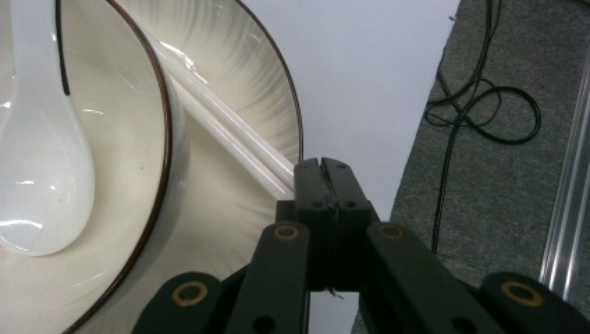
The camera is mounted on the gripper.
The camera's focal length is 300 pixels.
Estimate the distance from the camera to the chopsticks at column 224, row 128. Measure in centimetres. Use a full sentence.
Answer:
The chopsticks at column 224, row 128 lie at roughly 14.0 cm from the camera.
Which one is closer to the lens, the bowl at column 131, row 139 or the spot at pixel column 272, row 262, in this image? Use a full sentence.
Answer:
Checking the bowl at column 131, row 139 against the spot at pixel column 272, row 262, the one with less depth is the spot at pixel column 272, row 262.
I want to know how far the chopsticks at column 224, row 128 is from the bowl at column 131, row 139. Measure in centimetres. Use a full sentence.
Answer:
From the chopsticks at column 224, row 128 to the bowl at column 131, row 139 it is 4.1 cm.
